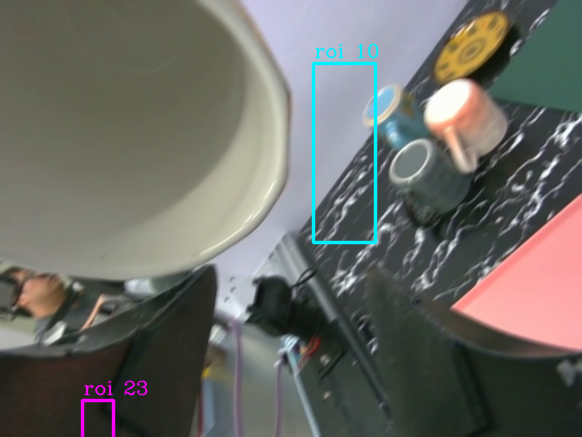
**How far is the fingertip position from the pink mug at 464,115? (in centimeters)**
Approximately 44.0 centimeters.

